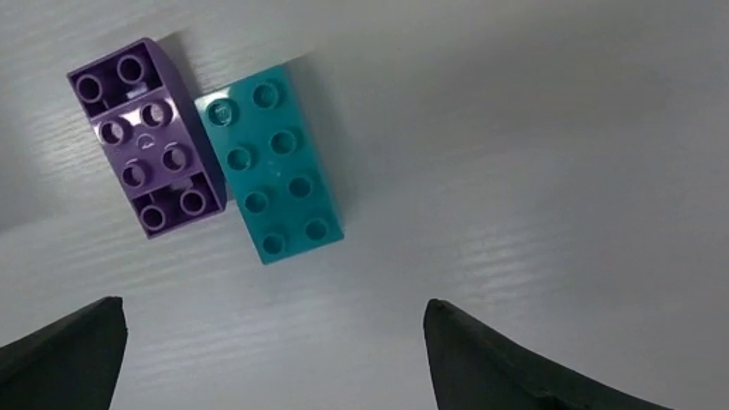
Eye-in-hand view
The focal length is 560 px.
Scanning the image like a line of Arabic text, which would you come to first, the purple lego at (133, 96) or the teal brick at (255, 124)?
The teal brick.

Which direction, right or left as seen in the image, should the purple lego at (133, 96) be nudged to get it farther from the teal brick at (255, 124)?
Left.

